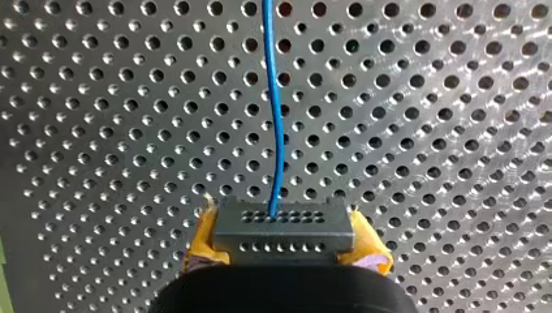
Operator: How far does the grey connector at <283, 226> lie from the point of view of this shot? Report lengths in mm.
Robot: 115mm.
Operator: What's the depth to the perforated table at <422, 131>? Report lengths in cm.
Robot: 25.1cm.
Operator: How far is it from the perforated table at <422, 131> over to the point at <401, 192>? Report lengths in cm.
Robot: 4.5cm.
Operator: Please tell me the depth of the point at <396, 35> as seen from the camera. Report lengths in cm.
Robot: 22.8cm.
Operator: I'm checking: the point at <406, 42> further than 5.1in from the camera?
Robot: Yes.
